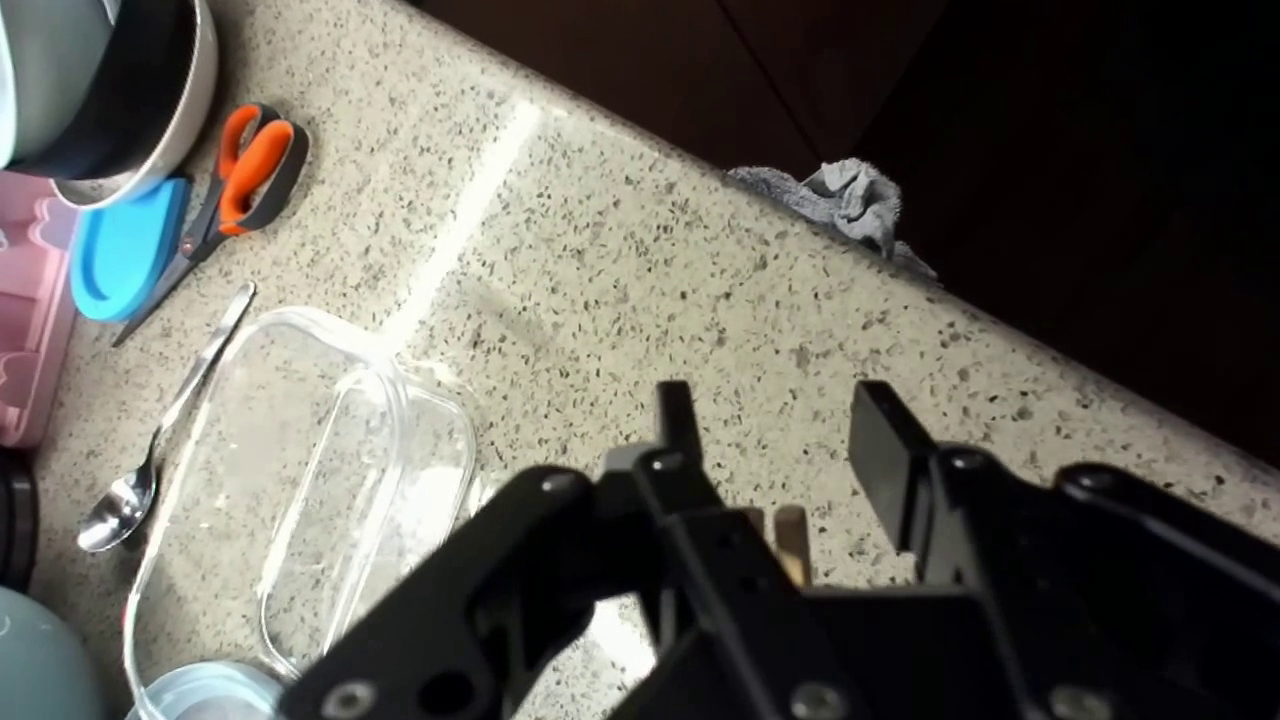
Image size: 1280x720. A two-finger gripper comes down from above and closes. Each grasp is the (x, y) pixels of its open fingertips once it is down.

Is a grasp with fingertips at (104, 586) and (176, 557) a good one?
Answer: No

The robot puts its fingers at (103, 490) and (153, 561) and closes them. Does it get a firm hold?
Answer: Yes

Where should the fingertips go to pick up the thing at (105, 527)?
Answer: [[122, 470], [157, 538]]

